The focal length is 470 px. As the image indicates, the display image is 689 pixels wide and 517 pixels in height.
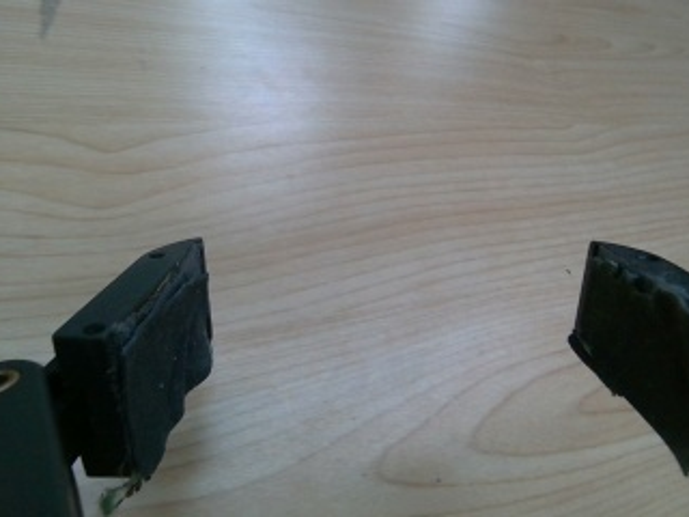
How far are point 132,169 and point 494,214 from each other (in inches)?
5.16

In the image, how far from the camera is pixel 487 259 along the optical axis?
16.6 centimetres

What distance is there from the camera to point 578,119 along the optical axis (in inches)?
9.77

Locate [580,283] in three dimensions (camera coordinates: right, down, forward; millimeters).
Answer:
(87, 9, 171)

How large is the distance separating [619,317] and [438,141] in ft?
0.436

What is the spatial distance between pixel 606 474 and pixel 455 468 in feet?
0.148

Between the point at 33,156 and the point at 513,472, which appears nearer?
the point at 513,472

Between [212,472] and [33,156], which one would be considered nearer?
[212,472]

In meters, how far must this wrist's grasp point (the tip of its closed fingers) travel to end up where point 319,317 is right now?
0.029

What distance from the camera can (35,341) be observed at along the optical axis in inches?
4.35

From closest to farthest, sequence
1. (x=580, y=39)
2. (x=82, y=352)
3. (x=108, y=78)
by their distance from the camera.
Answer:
(x=82, y=352), (x=108, y=78), (x=580, y=39)

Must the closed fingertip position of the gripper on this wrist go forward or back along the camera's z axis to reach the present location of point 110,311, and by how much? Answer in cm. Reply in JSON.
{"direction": "back", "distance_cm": 4.6}

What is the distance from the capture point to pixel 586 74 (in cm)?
28.8

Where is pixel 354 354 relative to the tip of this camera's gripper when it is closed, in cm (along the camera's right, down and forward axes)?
(-0.7, 1.9, 1.6)

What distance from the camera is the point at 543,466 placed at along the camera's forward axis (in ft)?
0.405

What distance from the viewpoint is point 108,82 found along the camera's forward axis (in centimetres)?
17.2

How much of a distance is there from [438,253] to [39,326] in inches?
4.66

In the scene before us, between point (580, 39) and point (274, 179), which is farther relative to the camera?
point (580, 39)

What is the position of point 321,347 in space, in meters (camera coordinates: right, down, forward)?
(-0.006, 0.025, 0.128)

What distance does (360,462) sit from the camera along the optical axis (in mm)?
112

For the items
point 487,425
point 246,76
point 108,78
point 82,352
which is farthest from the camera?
point 246,76

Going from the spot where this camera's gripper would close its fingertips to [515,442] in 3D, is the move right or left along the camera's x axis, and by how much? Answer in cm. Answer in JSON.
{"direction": "right", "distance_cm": 3.6}

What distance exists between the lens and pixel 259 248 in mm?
144

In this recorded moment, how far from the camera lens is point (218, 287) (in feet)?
0.432

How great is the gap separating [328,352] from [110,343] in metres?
0.073

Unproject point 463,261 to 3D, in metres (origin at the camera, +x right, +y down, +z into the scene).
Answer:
(0.042, 0.001, 0.162)

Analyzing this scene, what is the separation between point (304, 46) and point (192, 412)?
17.9 cm
